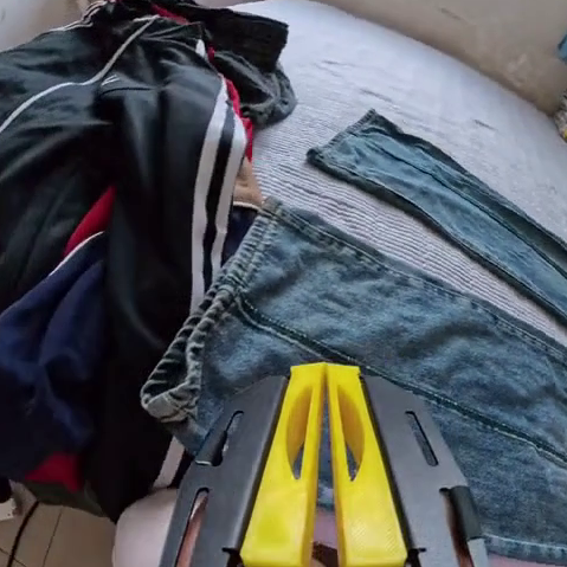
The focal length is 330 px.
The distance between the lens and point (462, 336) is 0.325 m.
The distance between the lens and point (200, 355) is 0.237 m.
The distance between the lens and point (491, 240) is 0.471 m.
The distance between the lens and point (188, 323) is 0.243 m.
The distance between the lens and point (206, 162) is 0.265 m.
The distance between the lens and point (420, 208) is 0.449 m.
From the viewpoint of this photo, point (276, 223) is 0.344 m away.
